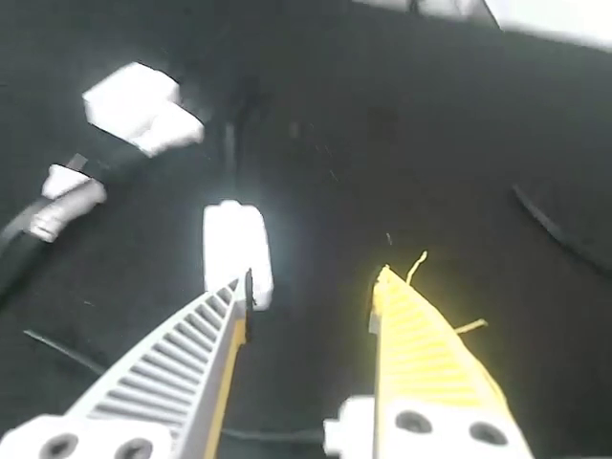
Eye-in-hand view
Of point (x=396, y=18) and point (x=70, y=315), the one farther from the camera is point (x=396, y=18).
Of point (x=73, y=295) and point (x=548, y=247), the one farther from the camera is point (x=548, y=247).
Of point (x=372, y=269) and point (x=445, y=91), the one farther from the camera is point (x=445, y=91).
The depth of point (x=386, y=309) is 10.8 centimetres.
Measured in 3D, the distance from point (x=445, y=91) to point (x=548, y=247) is 15.9 centimetres.
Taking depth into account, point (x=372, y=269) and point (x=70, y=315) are 15.9 centimetres apart.
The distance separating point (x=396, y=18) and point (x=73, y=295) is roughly 39.6 centimetres.
